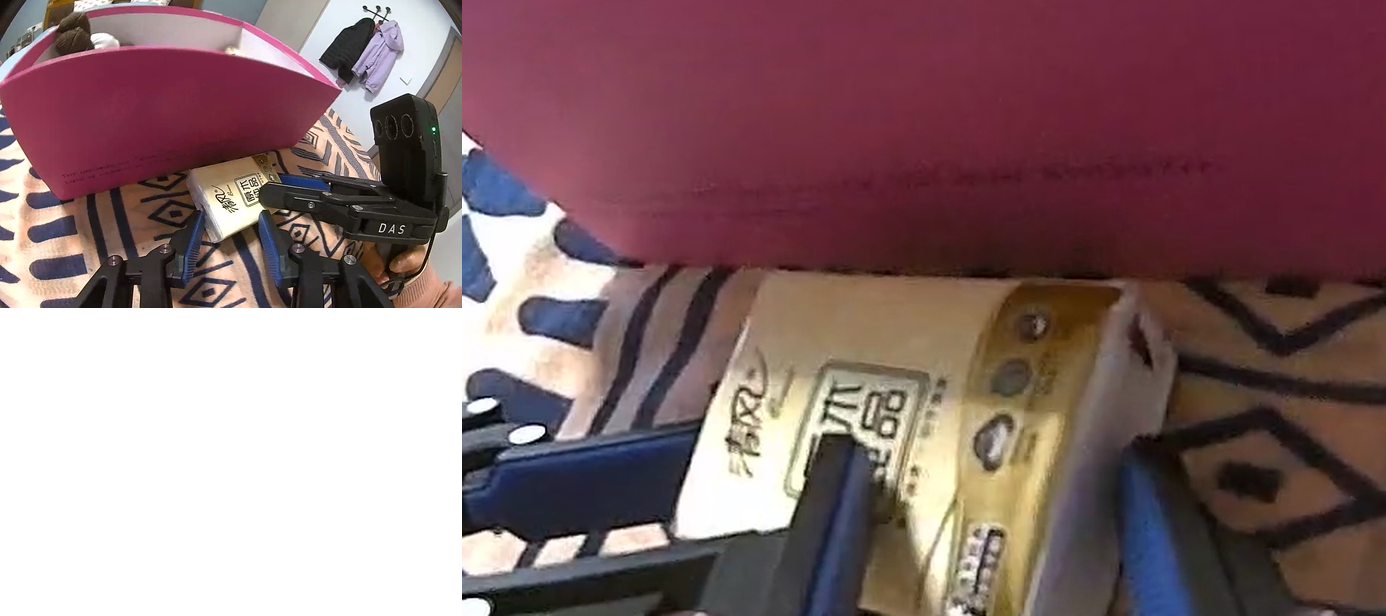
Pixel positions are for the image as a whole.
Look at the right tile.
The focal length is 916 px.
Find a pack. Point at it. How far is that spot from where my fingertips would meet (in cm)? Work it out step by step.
Where the fingertips would meet: at (994, 485), depth ~ 12.9 cm
Pack: at (938, 446), depth ~ 12.0 cm
Forward = object depth - fingertip depth = 12.0 - 12.9 = -0.9 cm
Right of the fingertips ~ -0.8 cm
Down from the fingertips ~ -0.8 cm
Distance = sqrt(forward**2 + right**2 + down**2) = sqrt((-0.9)**2 + (-0.8)**2 + (-0.8)**2) = 1.4 cm
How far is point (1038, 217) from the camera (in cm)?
14.9
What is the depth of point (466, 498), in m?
0.15
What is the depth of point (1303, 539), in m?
0.12
